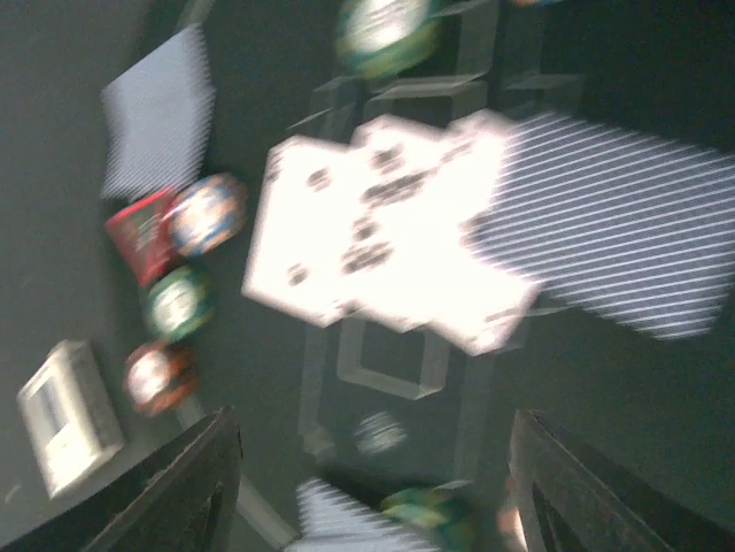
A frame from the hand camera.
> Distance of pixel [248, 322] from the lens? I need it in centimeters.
26.2 centimeters
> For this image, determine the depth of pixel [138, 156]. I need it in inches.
11.9 inches
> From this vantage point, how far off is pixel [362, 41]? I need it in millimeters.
202 millimeters
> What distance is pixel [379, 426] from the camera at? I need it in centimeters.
22.0 centimeters
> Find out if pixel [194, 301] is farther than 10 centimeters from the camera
Yes
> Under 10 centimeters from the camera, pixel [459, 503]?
No
